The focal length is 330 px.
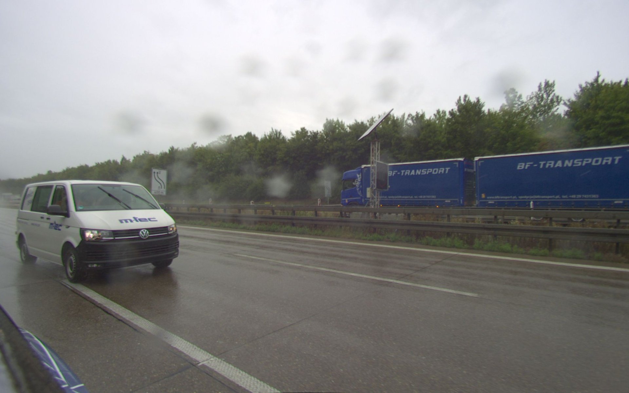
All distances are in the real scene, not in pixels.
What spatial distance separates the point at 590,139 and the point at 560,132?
2.54 meters

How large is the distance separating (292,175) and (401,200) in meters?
28.1

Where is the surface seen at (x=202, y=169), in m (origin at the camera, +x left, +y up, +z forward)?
(21.93, 5.19, 67.11)

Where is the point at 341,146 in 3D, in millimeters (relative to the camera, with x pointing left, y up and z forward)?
(-4312, 6357, 43942)

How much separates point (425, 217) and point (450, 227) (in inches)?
50.4

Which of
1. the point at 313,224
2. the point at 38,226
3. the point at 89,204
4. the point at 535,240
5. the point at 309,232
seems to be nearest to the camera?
the point at 38,226

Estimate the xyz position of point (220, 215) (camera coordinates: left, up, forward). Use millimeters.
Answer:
(4910, -1041, 17957)

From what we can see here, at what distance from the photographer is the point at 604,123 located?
2684cm

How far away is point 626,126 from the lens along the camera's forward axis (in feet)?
83.9

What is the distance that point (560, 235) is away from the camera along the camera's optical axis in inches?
325

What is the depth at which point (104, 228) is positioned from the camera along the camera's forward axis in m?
6.98

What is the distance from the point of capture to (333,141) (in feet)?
150

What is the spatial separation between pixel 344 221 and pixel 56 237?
8.83 m

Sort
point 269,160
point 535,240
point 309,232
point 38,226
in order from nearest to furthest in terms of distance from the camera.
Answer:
point 38,226 → point 535,240 → point 309,232 → point 269,160

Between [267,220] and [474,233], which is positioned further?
[267,220]

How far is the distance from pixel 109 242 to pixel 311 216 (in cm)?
875

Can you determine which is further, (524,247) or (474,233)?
(474,233)

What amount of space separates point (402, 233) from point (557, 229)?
4.45 meters

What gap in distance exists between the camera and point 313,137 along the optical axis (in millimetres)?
49617

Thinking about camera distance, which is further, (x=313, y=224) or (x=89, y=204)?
(x=313, y=224)

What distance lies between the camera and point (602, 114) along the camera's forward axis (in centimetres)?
2642

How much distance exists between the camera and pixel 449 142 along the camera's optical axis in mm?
36325

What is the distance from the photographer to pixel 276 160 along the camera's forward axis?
54642 mm
